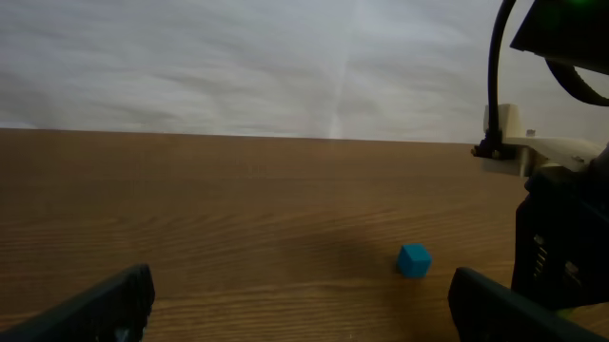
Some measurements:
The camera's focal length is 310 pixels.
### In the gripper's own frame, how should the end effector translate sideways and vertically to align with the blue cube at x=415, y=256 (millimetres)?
122 millimetres to the right, 172 millimetres down

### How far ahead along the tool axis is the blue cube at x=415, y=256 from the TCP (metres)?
0.210 metres

